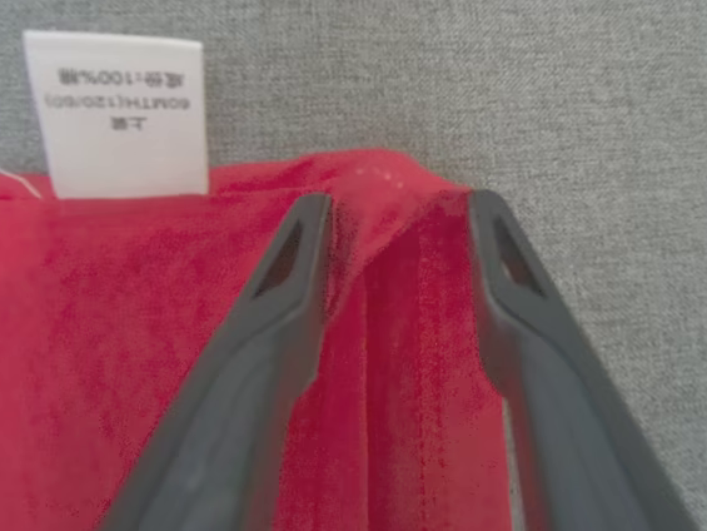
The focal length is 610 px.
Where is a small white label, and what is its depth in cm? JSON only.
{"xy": [115, 85], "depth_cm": 9.6}
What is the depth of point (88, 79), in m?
0.095
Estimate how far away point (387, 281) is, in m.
0.127
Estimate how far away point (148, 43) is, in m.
0.093
